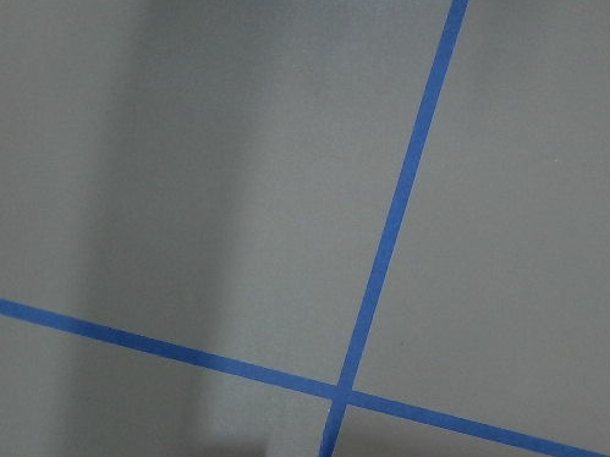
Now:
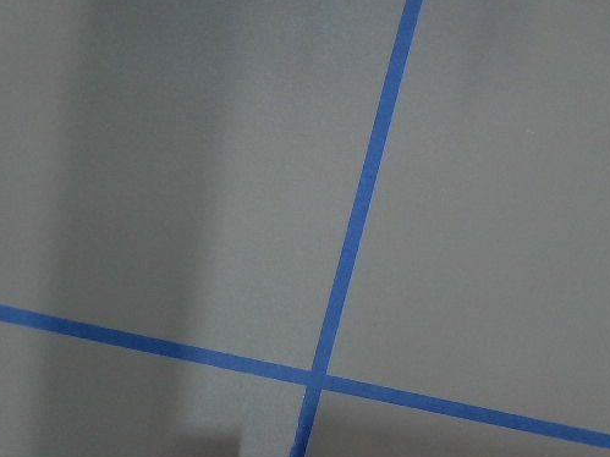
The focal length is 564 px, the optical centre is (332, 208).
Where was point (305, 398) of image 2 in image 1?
[330, 413]
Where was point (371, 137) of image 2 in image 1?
[404, 161]
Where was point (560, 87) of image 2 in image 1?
[588, 119]
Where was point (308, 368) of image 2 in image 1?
[335, 383]
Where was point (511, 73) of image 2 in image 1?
[541, 105]
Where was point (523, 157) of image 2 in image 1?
[551, 185]
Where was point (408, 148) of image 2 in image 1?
[440, 173]
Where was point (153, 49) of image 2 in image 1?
[200, 71]
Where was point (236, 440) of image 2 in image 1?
[262, 451]
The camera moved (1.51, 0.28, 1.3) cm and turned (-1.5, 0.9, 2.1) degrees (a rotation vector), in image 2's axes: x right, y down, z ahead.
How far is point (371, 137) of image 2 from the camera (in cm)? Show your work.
Same point in image 1: (404, 161)
Lens distortion: small
Corrected for the turn = (404, 161) rotated by (1.5, -0.9, -2.1) degrees = (393, 144)
Shift in x = 393 - 371 = 22 px
Pixels from centre = 393 - 332 = 61 px
Depth = (focal length * move right - pixels from centre * move ahead) / shift = (564 * 1.51 - 61 * 1.3) / 22 = (851.64 - 79.3) / 22 = 772.34 / 22 = 35.1 cm
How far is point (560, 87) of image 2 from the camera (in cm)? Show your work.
Same point in image 1: (588, 119)
Lens distortion: small
Corrected for the turn = (588, 119) rotated by (1.5, -0.9, -2.1) degrees = (575, 95)
Shift in x = 575 - 560 = 15 px
Pixels from centre = 575 - 332 = 243 px
Depth = (focal length * move right - pixels from centre * move ahead) / shift = (564 * 1.51 - 243 * 1.3) / 15 = (851.64 - 315.9) / 15 = 535.74 / 15 = 35.7 cm
